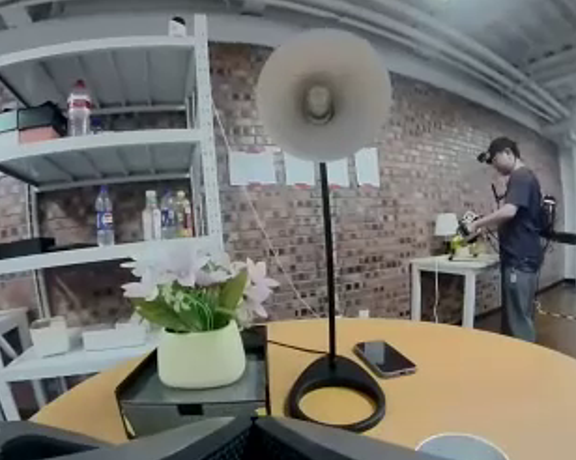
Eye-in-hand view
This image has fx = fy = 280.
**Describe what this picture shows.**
A lamp, a potted plant with pale flowers and a phone are on a round table, with metal shelves holding bottles to the left and a person standing at a small table in the background.

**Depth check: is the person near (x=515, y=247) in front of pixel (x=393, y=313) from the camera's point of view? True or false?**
true

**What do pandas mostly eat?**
Bamboo

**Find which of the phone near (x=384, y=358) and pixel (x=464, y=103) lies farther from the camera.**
pixel (x=464, y=103)

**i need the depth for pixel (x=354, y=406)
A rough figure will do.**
around 1 foot

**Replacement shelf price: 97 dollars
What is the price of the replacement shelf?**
97 dollars

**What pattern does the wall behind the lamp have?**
A brick pattern

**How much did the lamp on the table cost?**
I can't tell the lamp's cost from the photo.

